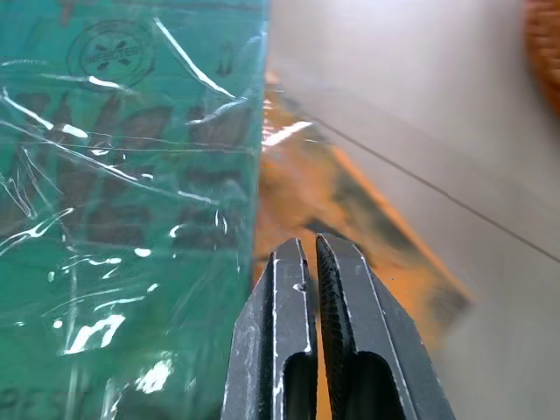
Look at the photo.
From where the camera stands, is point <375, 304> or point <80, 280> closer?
point <375, 304>
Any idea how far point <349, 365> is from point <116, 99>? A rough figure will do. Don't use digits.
one hundred twenty-two millimetres
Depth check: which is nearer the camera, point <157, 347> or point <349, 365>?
point <349, 365>
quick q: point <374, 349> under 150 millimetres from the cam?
yes
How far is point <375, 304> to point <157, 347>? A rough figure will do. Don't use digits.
sixty-four millimetres
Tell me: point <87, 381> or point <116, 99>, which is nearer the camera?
point <87, 381>
